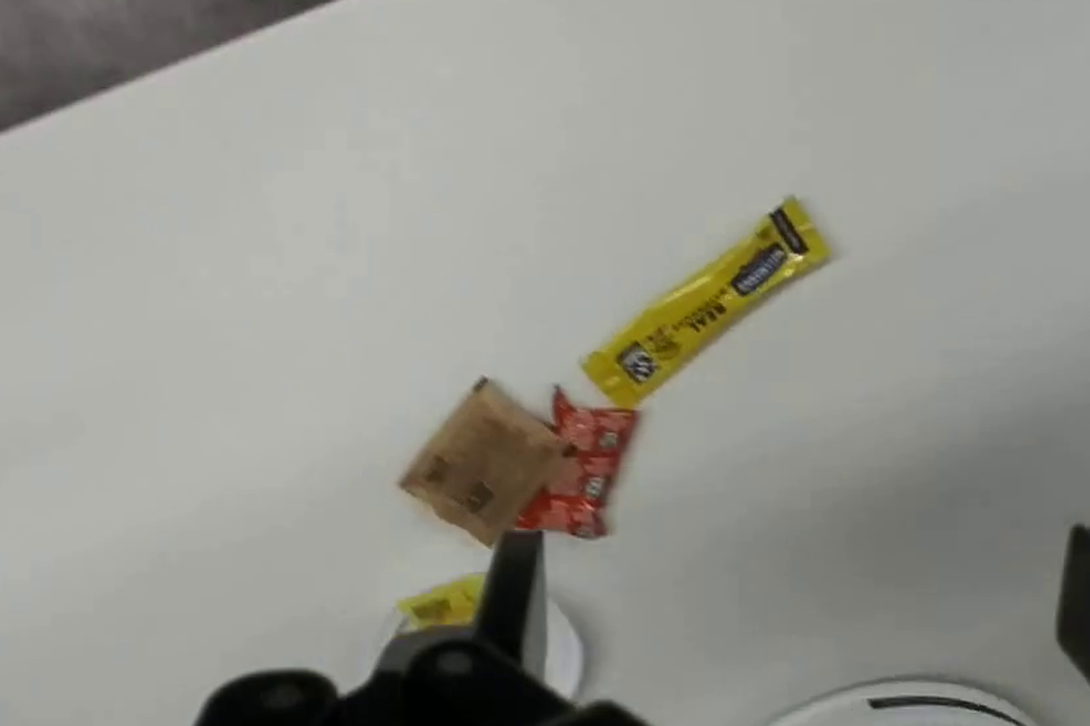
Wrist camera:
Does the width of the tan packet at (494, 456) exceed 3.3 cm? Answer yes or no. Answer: yes
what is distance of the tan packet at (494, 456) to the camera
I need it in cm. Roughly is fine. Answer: 40 cm
